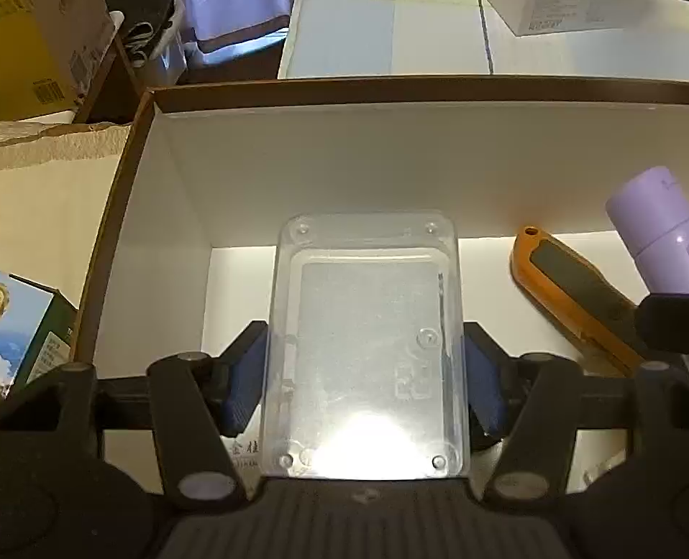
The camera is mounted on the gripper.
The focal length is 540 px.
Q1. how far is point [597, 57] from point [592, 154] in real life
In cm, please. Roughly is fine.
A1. That's roughly 21 centimetres.

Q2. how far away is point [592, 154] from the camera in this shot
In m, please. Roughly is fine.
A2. The depth is 0.23 metres.

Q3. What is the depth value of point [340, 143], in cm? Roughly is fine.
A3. 22 centimetres, roughly.

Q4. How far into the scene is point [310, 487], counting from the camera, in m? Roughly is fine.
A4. Approximately 0.07 metres.

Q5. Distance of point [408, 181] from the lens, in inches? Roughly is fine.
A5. Looks like 10 inches.

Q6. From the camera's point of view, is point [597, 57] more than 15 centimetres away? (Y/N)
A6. Y

